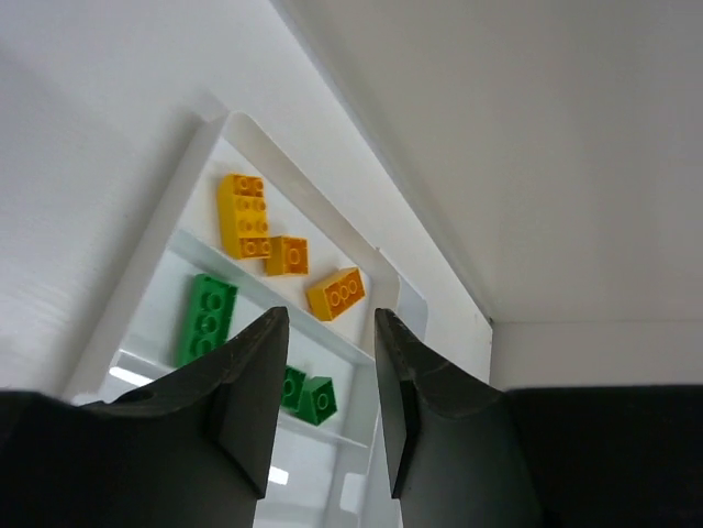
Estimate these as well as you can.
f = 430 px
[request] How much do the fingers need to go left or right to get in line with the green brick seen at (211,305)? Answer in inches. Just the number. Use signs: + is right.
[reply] -4
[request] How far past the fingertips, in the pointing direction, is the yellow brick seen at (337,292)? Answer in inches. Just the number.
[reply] 6
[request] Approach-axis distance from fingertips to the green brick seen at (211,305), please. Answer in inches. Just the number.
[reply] 3
